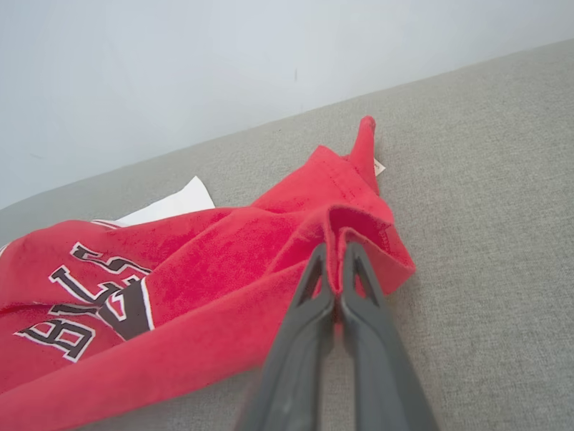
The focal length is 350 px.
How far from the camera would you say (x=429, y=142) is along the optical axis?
273 mm

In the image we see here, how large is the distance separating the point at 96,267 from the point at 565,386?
0.277 meters

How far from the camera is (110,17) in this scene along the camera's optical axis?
0.558 metres

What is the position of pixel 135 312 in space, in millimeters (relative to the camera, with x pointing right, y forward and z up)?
(-80, 204, -52)

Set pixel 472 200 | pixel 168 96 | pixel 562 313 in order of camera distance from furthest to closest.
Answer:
1. pixel 168 96
2. pixel 472 200
3. pixel 562 313

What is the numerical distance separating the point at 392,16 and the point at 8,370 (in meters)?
0.551

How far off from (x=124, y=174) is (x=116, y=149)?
27.0cm

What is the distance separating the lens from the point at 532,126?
0.239m

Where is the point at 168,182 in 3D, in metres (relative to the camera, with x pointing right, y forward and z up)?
(-0.125, 0.405, 0.035)

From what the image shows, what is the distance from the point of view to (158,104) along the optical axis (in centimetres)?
64.2

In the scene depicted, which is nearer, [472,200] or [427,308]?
[427,308]

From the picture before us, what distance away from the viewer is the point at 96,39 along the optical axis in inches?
23.03

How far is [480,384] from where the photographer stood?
0.479ft

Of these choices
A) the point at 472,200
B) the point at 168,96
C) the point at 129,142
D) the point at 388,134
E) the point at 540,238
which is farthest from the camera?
the point at 129,142

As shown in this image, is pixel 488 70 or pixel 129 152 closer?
pixel 488 70

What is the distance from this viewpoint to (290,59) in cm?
54.8

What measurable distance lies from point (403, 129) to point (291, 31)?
307 millimetres

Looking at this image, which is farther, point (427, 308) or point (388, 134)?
point (388, 134)

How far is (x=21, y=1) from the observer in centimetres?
56.7

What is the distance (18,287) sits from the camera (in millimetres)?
272

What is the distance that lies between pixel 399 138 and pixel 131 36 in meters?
0.477

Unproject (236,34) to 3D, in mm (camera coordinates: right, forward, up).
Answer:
(-74, 539, 270)

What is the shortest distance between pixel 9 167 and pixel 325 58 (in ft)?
2.251
